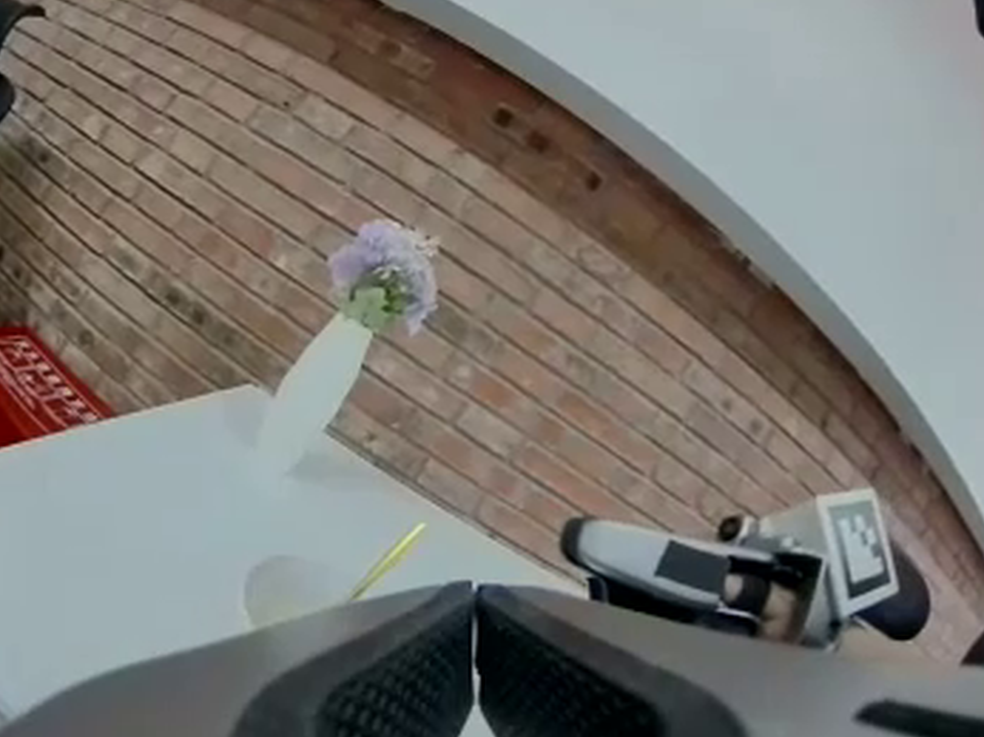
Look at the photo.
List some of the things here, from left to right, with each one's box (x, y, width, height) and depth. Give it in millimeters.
- white vase: [256, 316, 117, 162], 482 mm
- purple flower: [327, 219, 111, 114], 438 mm

